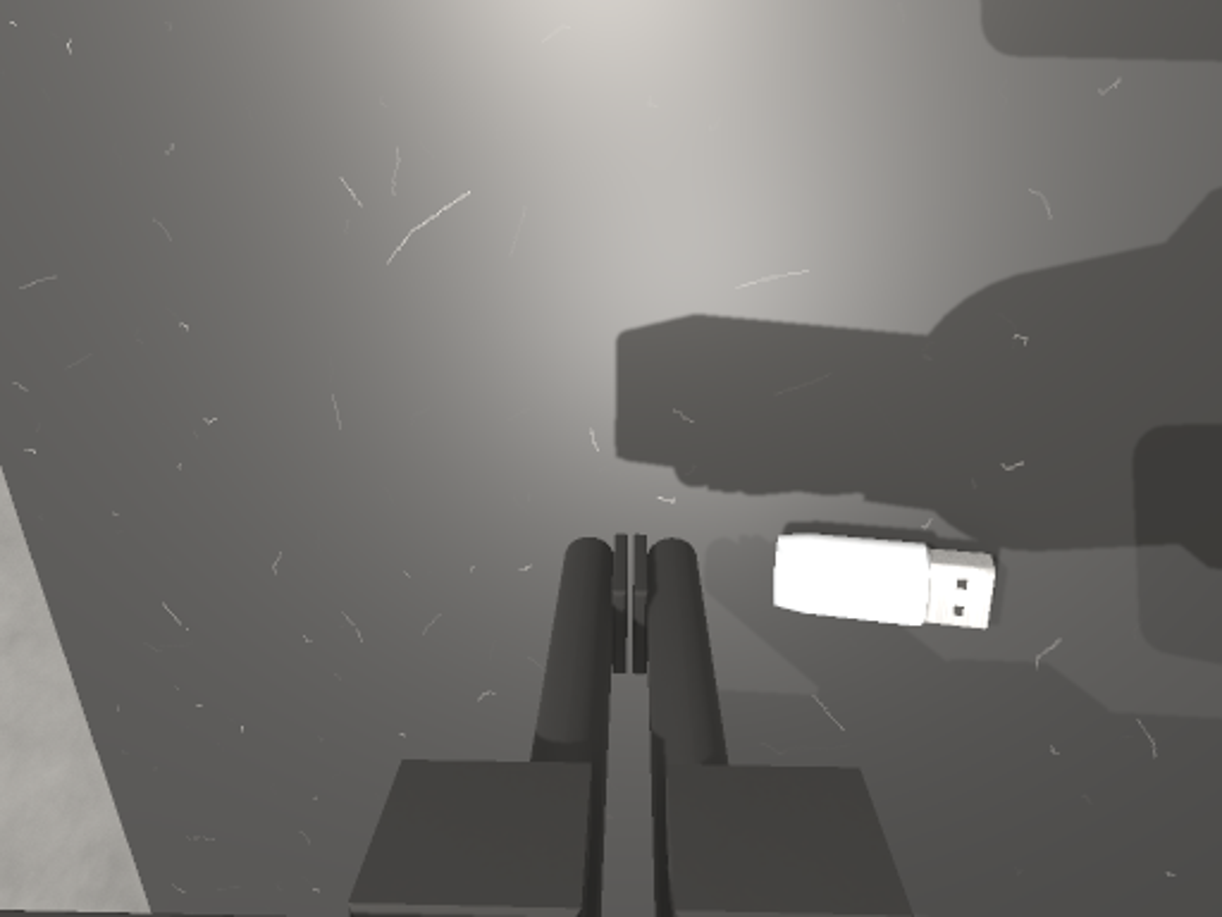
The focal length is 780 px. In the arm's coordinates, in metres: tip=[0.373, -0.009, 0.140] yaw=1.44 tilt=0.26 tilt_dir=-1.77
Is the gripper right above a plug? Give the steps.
Plug: pixel (881, 581)
Where the gripper would land: (681, 479)
Offset right in the picture ≈ 0.042 m
Offset up in the picture ≈ -0.012 m
Picture right, in the arm's axes = (cos(yaw), sin(yaw)) = (cos(1.44), sin(1.44)) = (0.130, 0.991)
Picture up, in the arm's axes = (-sin(yaw), cos(yaw)) = (-0.991, 0.130)
Move = offset right × picture right + offset up × picture up = 0.042 × (0.130, 0.991) + (-0.012) × (-0.991, 0.130) = (0.017, 0.040) m
Goal = tip + move = (0.373, -0.009) + (0.017, 0.040) = (0.390, 0.031) m
Distance to move = √(0.017² + 0.040²) = 0.043 m
Lined up (within 0.02 m)? 0.043 ≥ 0.02, so no
